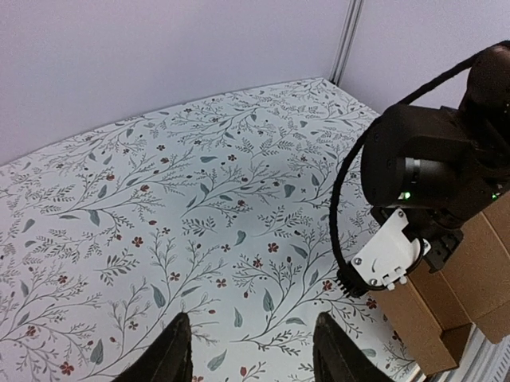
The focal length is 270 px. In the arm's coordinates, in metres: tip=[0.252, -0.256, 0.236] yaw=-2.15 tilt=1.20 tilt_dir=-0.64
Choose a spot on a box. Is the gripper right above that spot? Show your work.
Box: pixel (470, 271)
Spot straight below the gripper: (225, 372)
Offset right in the image ≈ 0.292 m
Offset up in the image ≈ 0.071 m
Image right, in the arm's axes = (cos(yaw), sin(yaw)) = (cos(-2.15), sin(-2.15)) = (-0.547, -0.837)
Image up, in the arm's axes = (-sin(yaw), cos(yaw)) = (0.837, -0.547)
Move = offset right × image right + offset up × image up = 0.292 × (-0.547, -0.837) + 0.071 × (0.837, -0.547) = (-0.100, -0.283) m
Goal = tip + move = (0.252, -0.256) + (-0.100, -0.283) = (0.152, -0.539) m
Length of the move = √((-0.100)² + (-0.283)²) = 0.300 m
Lined up (within 0.02 m)? 0.300 ≥ 0.02, so no
